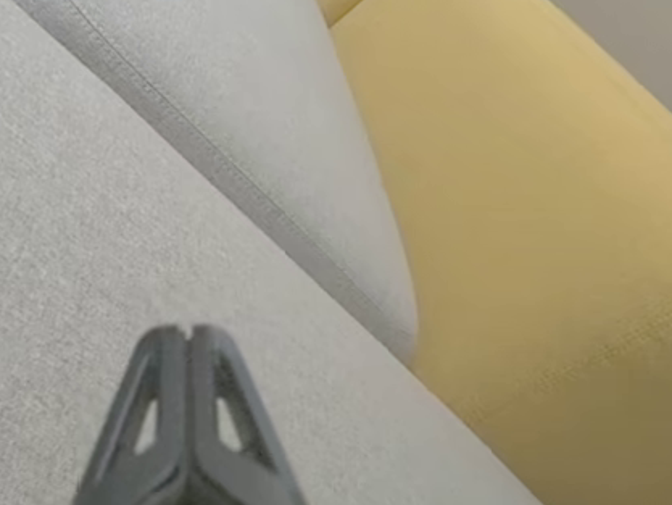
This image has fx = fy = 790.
Seen from the camera, point <229, 142> lies at a depth of 684 millimeters.
The camera's distance to point <374, 70> is greater than its distance to point <568, 412> by 613 millimeters.
The distance from point <374, 134> to point <239, 141> is 612 millimeters.
